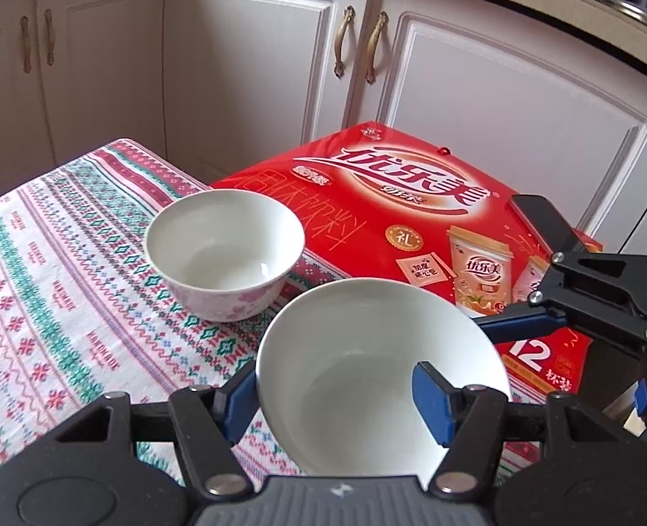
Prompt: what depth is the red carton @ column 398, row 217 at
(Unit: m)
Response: About 0.422 m.

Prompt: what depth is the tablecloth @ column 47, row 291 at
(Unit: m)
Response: About 0.266 m.

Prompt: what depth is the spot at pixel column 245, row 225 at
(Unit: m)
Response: About 0.307 m.

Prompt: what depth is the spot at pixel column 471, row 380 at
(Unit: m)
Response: About 0.164 m.

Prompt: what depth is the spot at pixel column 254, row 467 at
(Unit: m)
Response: About 0.202 m.

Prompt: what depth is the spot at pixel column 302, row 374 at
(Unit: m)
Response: About 0.171 m.

